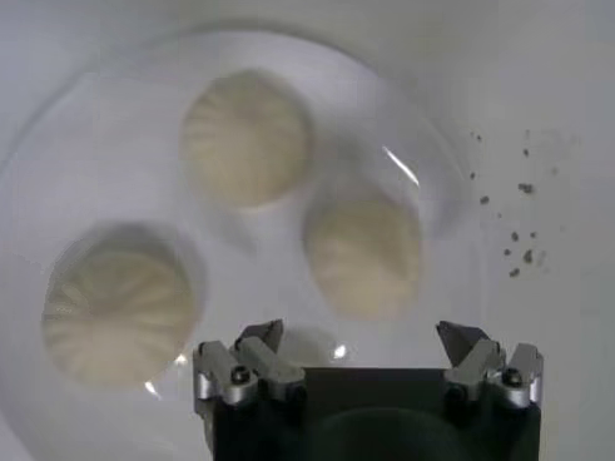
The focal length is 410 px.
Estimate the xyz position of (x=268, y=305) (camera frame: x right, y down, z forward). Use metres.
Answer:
(-0.026, 0.051, 0.286)

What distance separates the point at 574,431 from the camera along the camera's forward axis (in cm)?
32.1

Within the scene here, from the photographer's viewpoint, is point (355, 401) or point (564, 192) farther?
point (564, 192)

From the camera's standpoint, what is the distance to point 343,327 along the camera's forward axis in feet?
0.957

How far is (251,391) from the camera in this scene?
0.474 ft

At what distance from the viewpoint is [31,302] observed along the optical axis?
0.255 m

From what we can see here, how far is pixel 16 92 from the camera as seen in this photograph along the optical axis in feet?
0.894

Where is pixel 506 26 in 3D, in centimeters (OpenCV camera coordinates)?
(16.4, -16.8, 32.3)

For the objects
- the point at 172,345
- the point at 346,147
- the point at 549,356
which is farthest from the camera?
the point at 549,356

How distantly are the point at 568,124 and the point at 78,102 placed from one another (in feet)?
1.196

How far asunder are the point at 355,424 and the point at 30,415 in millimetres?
214

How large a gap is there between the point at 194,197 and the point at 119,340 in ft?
0.330

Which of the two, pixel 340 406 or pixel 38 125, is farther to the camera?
pixel 38 125

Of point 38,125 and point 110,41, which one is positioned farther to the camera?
point 110,41

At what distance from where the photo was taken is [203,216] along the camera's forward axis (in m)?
0.280

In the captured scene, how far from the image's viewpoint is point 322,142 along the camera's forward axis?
29.1 centimetres

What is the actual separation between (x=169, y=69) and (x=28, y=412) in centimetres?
21.9

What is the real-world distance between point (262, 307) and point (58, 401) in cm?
13.0

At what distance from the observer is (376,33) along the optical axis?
307mm

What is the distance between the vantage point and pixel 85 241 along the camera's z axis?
26.6cm

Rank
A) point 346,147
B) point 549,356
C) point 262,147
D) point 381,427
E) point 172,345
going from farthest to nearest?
point 549,356 → point 346,147 → point 262,147 → point 172,345 → point 381,427

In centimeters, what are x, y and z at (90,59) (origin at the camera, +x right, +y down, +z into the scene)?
(-14.0, -11.1, 27.9)

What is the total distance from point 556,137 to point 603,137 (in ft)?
0.158
